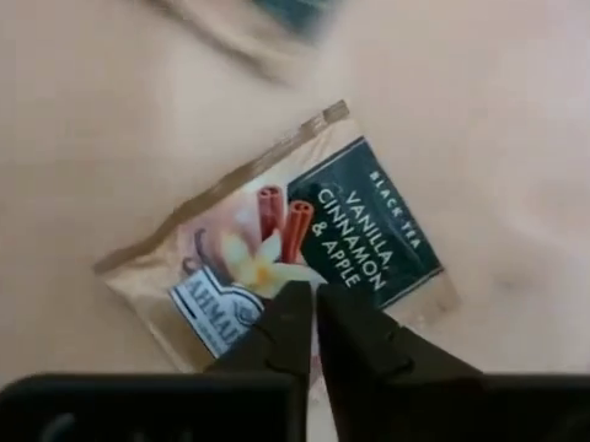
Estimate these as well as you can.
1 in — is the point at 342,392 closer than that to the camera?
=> No.
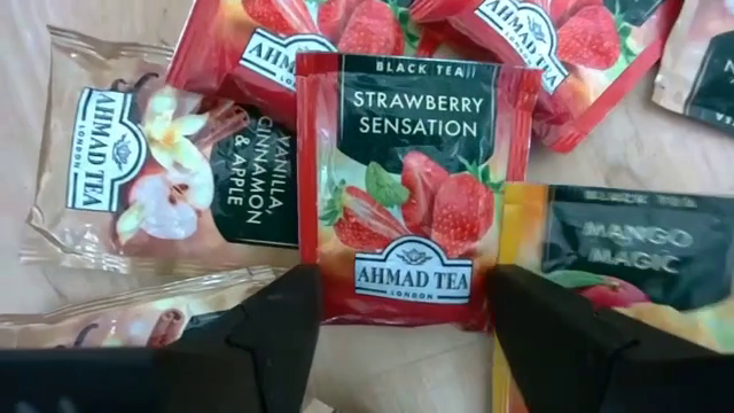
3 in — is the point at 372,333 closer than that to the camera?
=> No.
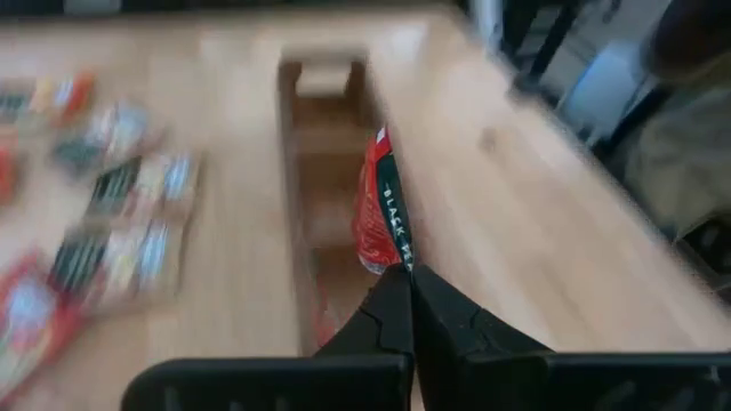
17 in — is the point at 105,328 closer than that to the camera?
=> Yes.
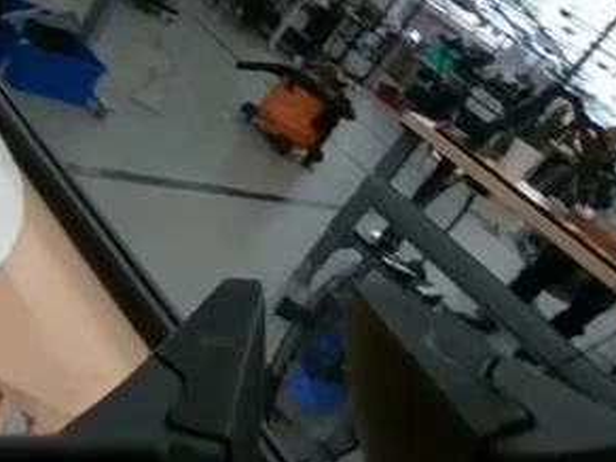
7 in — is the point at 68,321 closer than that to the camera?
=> No.
